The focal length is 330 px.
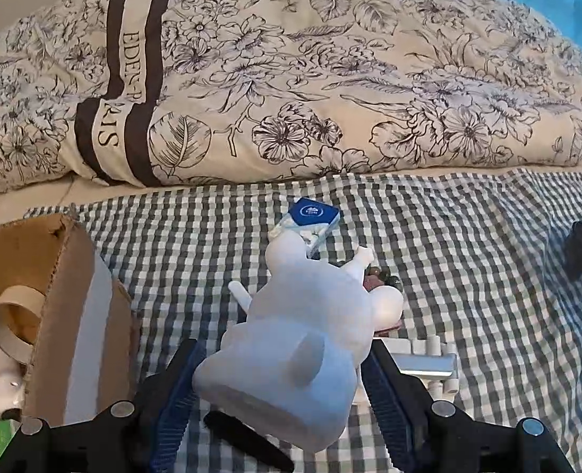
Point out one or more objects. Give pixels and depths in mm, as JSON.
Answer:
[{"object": "checked cloth", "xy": [479, 271], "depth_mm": 318}, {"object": "floral duvet", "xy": [267, 74], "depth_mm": 499}, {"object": "tape roll", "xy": [10, 319], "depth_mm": 255}, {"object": "open cardboard box", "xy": [55, 323], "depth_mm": 146}, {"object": "white animal-shaped figurine", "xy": [306, 313], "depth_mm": 93}]

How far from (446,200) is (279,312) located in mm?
370

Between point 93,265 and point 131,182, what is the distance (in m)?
0.263

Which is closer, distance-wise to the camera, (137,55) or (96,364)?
(96,364)

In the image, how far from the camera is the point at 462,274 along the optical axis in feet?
1.038

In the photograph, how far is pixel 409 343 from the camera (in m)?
0.263

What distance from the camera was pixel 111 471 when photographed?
0.151 ft

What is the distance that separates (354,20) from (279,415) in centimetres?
67.4

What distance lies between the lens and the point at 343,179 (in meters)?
0.419

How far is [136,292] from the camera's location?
32.4 cm

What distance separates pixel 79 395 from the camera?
0.146 metres

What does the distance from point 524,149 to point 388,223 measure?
29.4 centimetres

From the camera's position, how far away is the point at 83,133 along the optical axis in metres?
0.384

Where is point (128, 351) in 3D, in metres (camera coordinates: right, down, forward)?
(-0.135, 0.094, 0.236)

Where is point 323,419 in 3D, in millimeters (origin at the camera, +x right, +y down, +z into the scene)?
(9, 50, 80)

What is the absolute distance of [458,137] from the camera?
1.341 feet

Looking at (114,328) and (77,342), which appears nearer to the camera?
(77,342)

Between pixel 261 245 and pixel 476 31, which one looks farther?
pixel 476 31
